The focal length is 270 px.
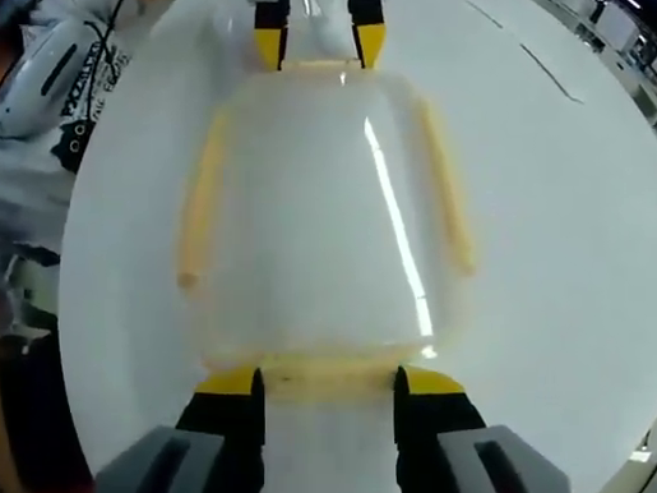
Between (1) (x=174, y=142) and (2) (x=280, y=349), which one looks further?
(1) (x=174, y=142)

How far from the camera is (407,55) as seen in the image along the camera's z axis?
0.200m

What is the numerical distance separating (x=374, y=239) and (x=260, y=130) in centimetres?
10.4

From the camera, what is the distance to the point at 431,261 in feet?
0.452

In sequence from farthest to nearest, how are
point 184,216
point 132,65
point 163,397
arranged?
point 132,65 → point 184,216 → point 163,397

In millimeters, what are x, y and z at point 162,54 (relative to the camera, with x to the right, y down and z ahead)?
(-200, -235, 218)

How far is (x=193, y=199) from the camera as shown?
5.91 inches

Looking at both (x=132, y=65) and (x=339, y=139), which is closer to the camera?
(x=339, y=139)

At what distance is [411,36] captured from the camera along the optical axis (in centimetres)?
21.5

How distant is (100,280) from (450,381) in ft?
0.687

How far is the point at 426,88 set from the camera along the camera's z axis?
0.601 ft

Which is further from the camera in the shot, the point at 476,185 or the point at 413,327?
the point at 476,185

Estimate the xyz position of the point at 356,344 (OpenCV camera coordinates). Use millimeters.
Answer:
(14, 47, 125)

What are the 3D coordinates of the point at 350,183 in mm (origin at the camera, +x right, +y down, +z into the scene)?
(12, -36, 152)

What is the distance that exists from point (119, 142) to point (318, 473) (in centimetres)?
28.3

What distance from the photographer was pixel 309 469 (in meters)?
0.104

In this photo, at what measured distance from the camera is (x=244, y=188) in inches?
5.98

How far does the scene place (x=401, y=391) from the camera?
8.9cm

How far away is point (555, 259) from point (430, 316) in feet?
0.356

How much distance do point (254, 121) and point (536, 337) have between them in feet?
0.764

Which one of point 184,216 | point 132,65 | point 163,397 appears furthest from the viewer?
point 132,65

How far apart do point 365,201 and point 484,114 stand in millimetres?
139

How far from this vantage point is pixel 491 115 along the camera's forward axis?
0.580 ft
